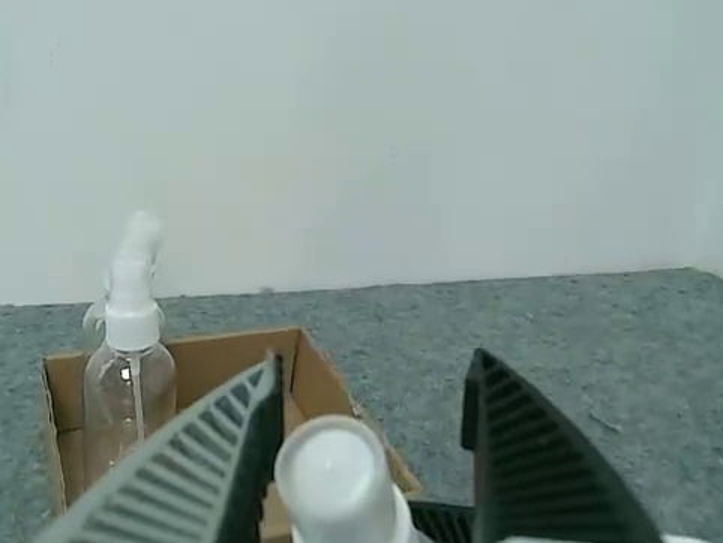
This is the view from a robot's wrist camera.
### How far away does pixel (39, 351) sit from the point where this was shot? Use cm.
About 46.9 cm

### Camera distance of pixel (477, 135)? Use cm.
About 62.4 cm

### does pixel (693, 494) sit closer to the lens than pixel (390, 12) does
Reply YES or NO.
YES

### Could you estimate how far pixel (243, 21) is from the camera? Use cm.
About 49.1 cm

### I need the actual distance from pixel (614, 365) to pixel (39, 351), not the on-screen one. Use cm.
About 45.8 cm

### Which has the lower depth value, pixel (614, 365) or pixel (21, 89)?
Pixel (21, 89)

